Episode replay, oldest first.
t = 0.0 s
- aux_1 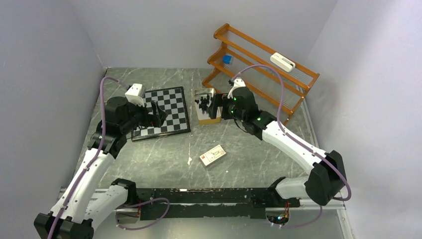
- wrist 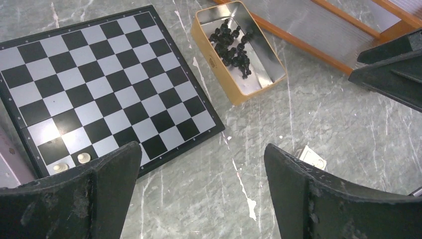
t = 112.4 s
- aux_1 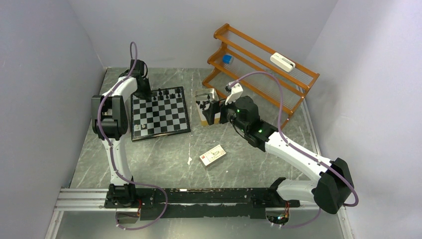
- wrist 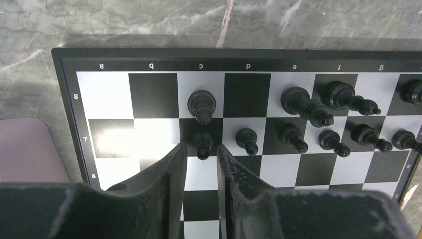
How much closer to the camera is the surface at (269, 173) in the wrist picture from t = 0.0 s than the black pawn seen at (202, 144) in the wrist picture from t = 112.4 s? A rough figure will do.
1 in.
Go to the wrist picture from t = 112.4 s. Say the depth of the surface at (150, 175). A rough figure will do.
3 in.
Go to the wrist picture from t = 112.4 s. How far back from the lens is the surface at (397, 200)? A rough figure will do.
8 in.
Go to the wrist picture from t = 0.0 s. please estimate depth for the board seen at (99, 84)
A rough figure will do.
14 in.
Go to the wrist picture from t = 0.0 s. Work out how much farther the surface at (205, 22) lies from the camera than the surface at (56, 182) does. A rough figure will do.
15 in.
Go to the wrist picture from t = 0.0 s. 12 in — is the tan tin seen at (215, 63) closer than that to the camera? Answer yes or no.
No.
